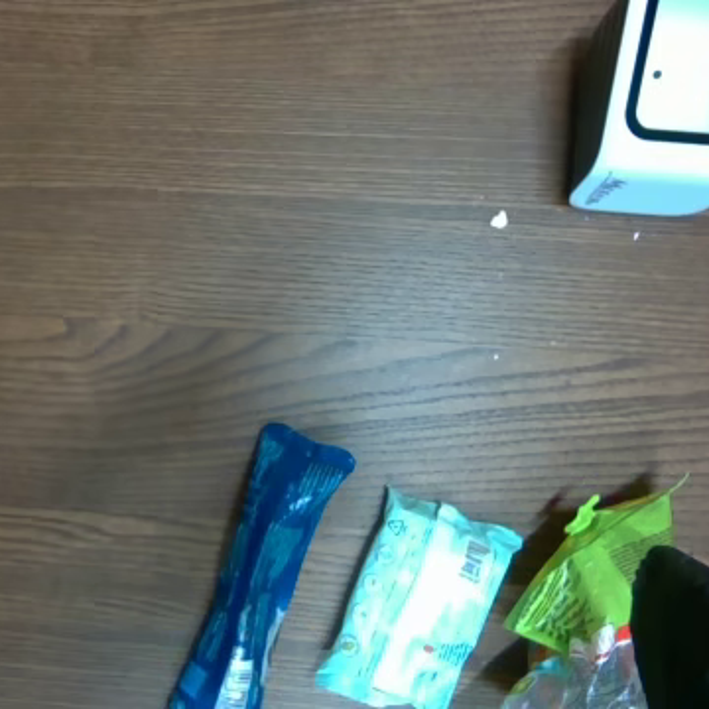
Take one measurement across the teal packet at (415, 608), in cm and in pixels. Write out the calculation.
Actual size ≈ 7.5 cm
Edge pixels: (356, 585), (479, 633)
Apparent size = √((479 - 356)² + (633 - 585)²) = 132 px
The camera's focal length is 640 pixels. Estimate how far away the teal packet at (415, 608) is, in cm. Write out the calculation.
Depth = focal length · actual size / apparent size = 640 · 7.5 / 132 = 36.4 cm
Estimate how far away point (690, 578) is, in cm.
7.6
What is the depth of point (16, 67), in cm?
43.0
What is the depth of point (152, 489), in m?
0.410
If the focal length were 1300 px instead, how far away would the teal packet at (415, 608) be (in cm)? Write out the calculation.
Depth = focal length · actual size / apparent size = 1300 · 7.5 / 132 = 73.9 cm
